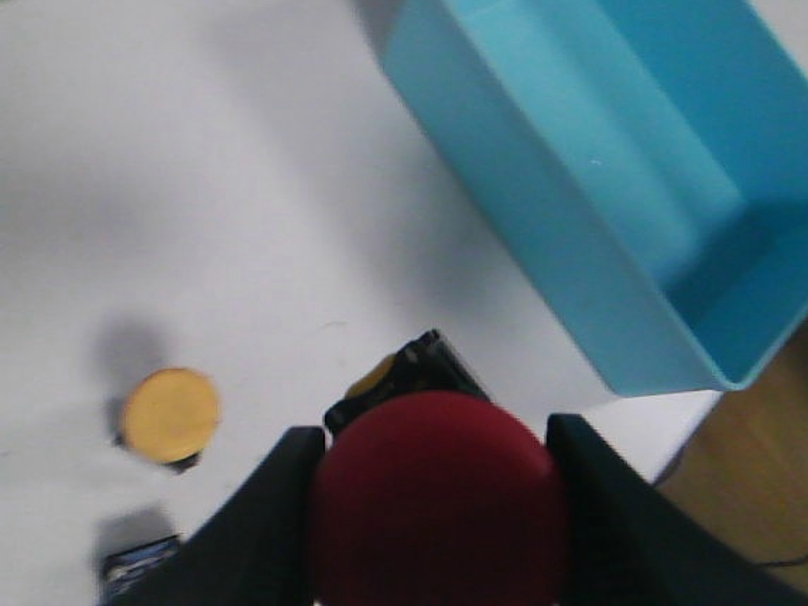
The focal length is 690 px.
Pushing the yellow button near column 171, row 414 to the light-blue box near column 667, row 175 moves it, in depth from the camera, farther
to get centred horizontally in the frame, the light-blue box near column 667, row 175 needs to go left.
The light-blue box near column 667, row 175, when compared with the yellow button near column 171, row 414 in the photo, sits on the right.
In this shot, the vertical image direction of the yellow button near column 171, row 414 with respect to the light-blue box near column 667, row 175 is down.
